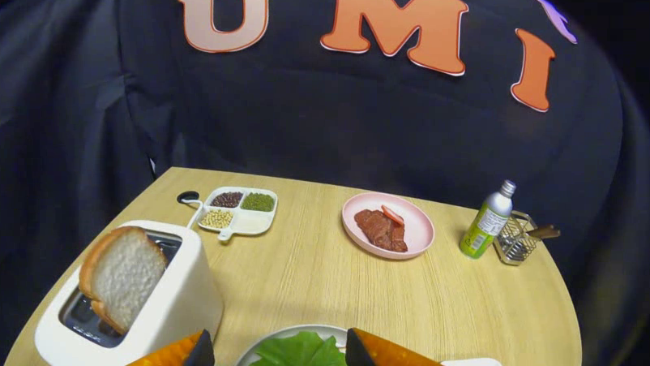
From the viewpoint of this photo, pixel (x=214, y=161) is 82.9 cm away.
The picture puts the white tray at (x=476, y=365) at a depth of 25.1 cm.
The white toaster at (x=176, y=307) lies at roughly 16.2 cm from the camera.
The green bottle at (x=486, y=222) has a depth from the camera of 45.7 cm.
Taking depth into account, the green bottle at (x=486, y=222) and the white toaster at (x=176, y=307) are 53.3 cm apart.
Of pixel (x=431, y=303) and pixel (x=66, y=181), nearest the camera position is pixel (x=431, y=303).
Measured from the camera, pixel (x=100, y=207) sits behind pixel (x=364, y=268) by 21.9 cm.
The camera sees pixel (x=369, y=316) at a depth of 33.7 cm.
